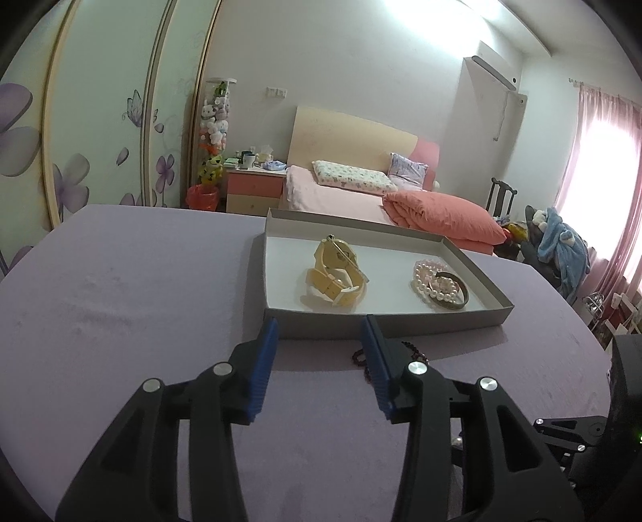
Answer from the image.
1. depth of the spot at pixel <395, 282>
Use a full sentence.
The distance from the camera to the spot at pixel <395, 282> comes out to 1.0 feet.
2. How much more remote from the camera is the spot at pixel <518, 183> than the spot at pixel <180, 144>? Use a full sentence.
From the viewpoint, the spot at pixel <518, 183> is farther than the spot at pixel <180, 144> by approximately 2.0 feet.
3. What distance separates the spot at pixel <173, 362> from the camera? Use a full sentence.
Judging by eye, the spot at pixel <173, 362> is 0.5 feet from the camera.
